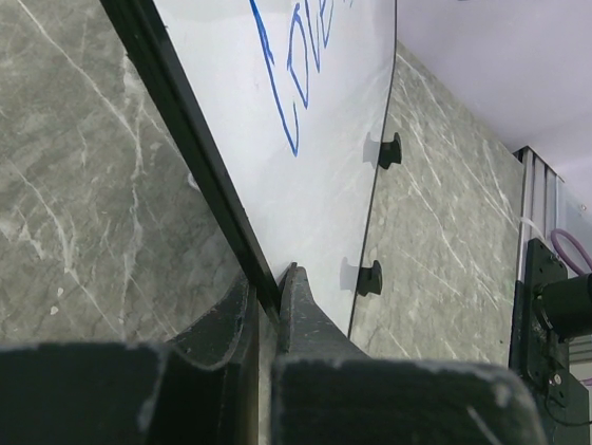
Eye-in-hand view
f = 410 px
Say which is more distant from the camera: the spot at (510, 132) or the spot at (108, 99). -> spot at (510, 132)
How far is the spot at (20, 436) to the spot at (510, 132) in centimetres? No need to be exact. -> 71
How distant is the spot at (178, 267) from the spot at (108, 99) in centimetres? No need to be exact. -> 13
Which one is closer up, the spot at (20, 436) or the spot at (460, 306)? -> spot at (20, 436)
I'd like the distance from the camera to the spot at (178, 267). (Unit: centimetres) No need to be exact. -> 27
Which one is farther, camera-wise: the spot at (589, 389) or the spot at (302, 419)? -> spot at (589, 389)
